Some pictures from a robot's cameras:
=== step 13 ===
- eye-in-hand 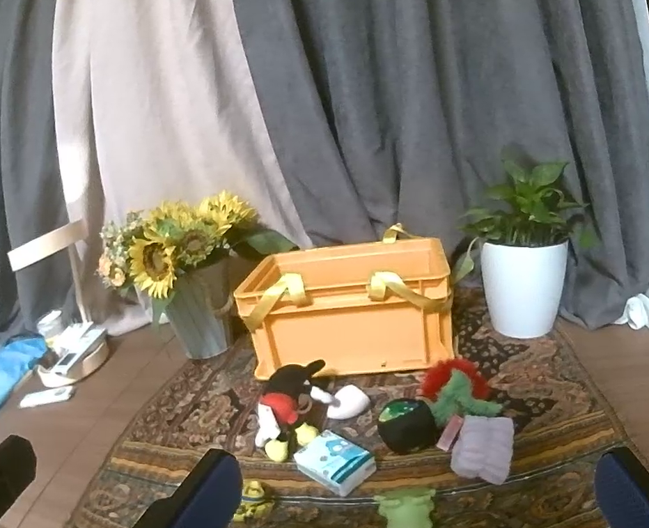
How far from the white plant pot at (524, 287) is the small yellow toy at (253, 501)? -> roughly 46.4 centimeters
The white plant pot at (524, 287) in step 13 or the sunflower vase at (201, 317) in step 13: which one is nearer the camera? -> the white plant pot
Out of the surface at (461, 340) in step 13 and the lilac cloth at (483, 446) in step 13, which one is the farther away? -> the surface at (461, 340) in step 13
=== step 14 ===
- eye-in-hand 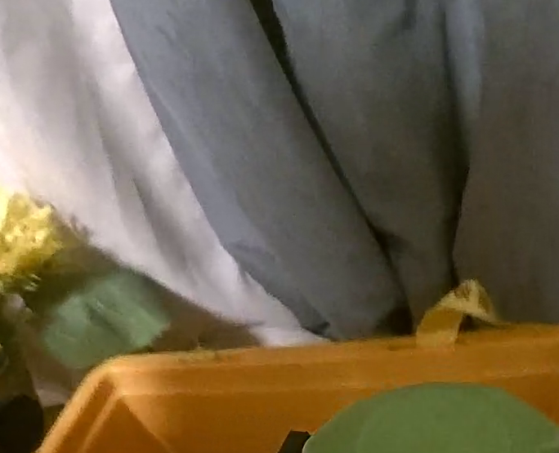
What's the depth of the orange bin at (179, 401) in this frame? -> roughly 28.2 centimeters
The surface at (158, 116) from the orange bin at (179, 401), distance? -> roughly 22.5 centimeters
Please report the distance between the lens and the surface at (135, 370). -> roughly 29.0 centimeters
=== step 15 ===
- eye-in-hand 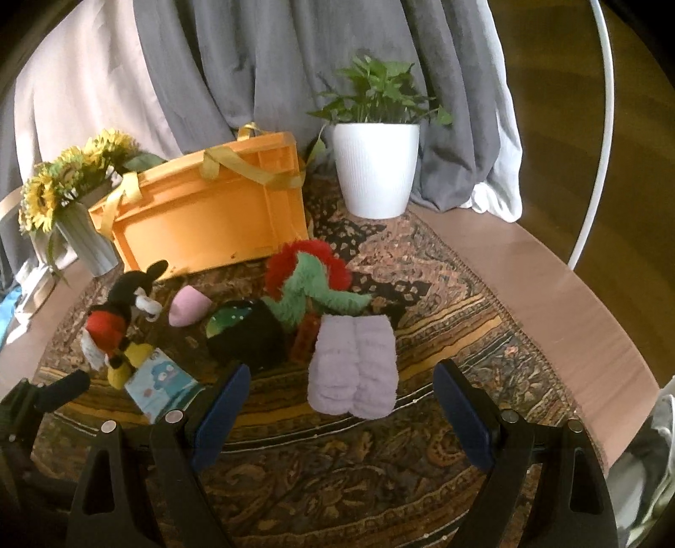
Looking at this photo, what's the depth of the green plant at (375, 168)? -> roughly 34.2 centimeters
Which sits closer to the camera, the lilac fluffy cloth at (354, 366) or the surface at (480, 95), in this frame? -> the lilac fluffy cloth at (354, 366)
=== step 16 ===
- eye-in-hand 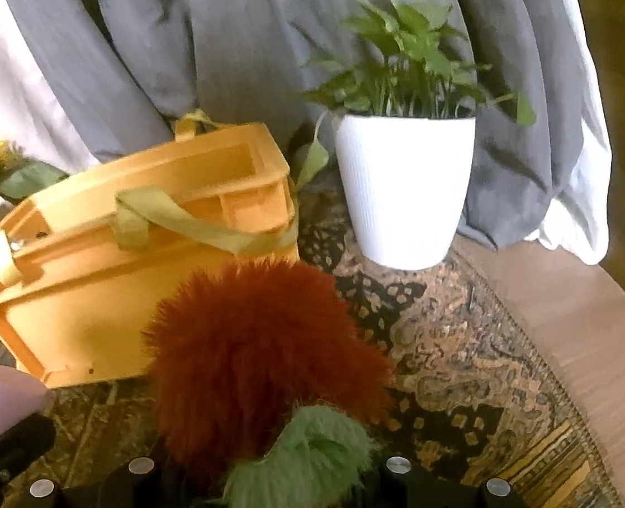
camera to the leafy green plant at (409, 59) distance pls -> roughly 23.5 centimeters
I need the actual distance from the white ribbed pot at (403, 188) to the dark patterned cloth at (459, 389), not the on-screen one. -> roughly 16.8 centimeters
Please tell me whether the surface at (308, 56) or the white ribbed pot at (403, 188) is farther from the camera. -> the surface at (308, 56)
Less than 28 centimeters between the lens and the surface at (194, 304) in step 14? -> no
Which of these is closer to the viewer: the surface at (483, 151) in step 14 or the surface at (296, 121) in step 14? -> the surface at (483, 151) in step 14
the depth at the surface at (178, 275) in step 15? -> roughly 29.6 centimeters
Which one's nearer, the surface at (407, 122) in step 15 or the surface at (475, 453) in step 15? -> the surface at (475, 453) in step 15
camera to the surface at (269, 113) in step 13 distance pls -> roughly 79.7 centimeters
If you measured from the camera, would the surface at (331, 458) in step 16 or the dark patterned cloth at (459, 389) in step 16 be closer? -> the surface at (331, 458) in step 16
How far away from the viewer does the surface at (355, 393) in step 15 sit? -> roughly 14.9 centimeters
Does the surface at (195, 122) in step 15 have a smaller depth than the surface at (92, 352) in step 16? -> no
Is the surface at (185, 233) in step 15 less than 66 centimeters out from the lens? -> yes
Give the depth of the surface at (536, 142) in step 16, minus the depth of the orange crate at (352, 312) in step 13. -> -27.5 centimeters
